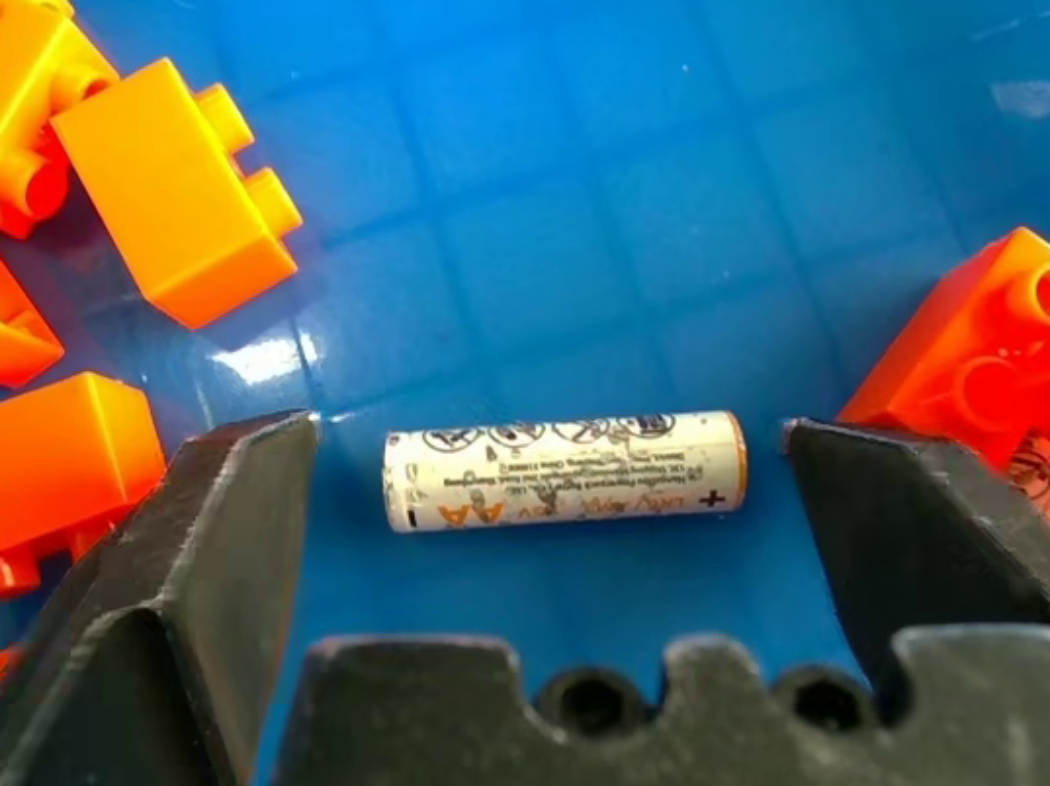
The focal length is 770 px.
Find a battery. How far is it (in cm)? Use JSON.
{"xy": [564, 470], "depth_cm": 10.2}
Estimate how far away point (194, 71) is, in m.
0.124
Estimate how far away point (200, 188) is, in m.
0.103
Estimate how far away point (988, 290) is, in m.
0.097
